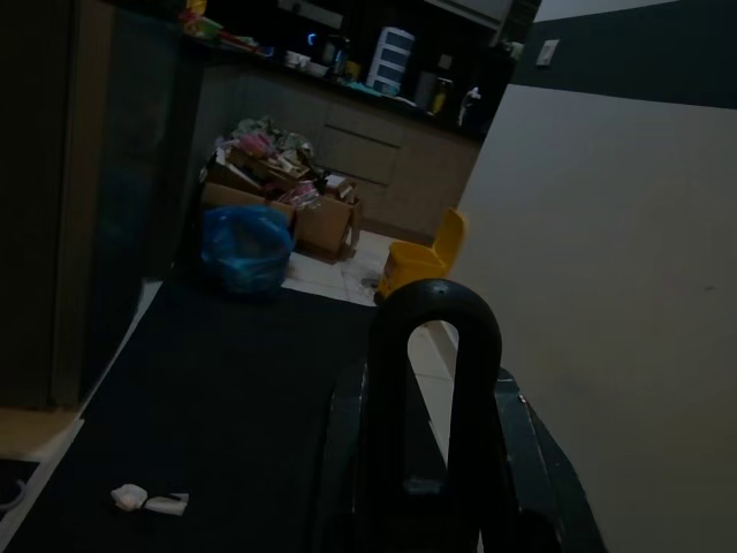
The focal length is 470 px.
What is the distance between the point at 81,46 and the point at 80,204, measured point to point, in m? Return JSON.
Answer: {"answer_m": 0.255}
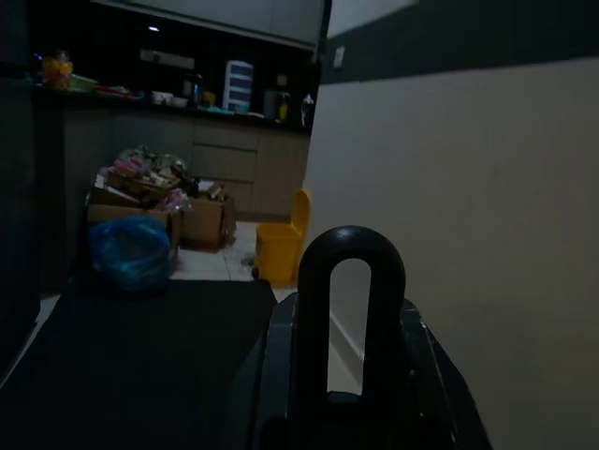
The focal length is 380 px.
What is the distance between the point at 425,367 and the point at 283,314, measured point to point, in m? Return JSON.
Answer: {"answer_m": 0.032}
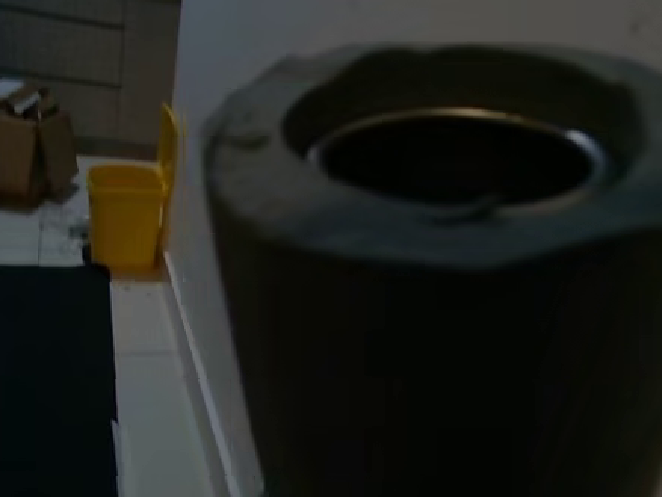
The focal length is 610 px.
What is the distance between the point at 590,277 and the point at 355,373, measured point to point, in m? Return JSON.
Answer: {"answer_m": 0.026}
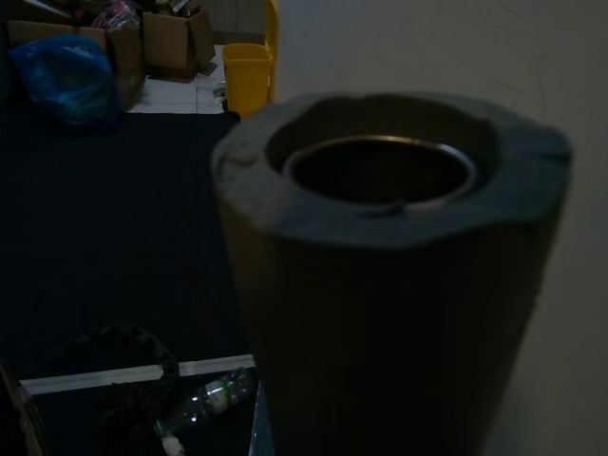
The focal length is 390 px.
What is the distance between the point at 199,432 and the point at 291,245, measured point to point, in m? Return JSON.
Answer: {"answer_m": 0.756}
